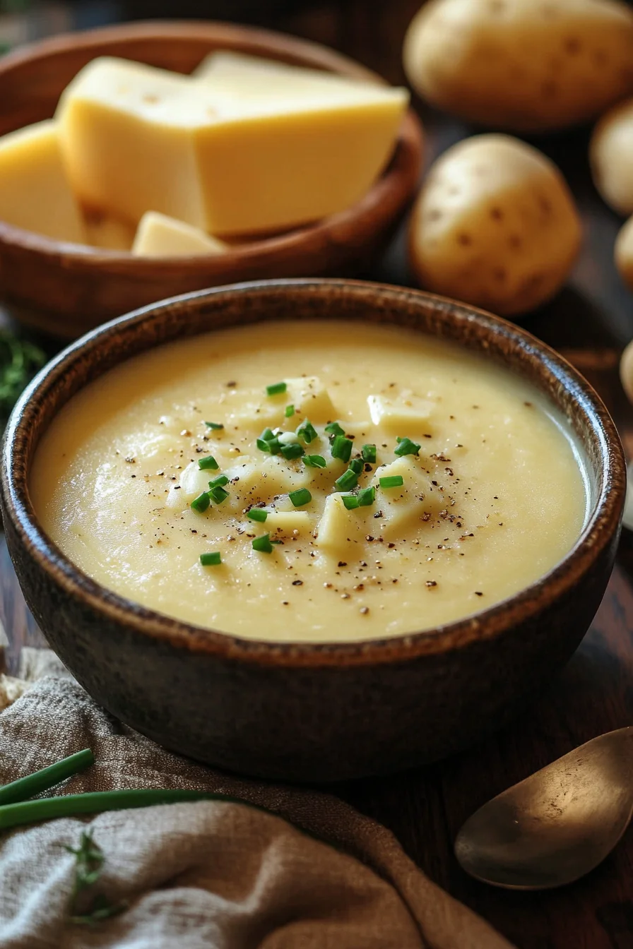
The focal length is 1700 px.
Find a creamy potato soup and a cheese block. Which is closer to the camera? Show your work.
Creamy potato soup: pixel (311, 482), depth ≈ 42.4 cm
Cheese block: pixel (222, 146), depth ≈ 54.4 cm
Comparison: 42.4 < 54.4
Answer: creamy potato soup
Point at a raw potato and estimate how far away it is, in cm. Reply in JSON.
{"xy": [494, 226], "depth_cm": 54.1}
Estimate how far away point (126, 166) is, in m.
0.56
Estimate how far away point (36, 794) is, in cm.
39.8
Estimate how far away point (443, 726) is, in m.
0.38
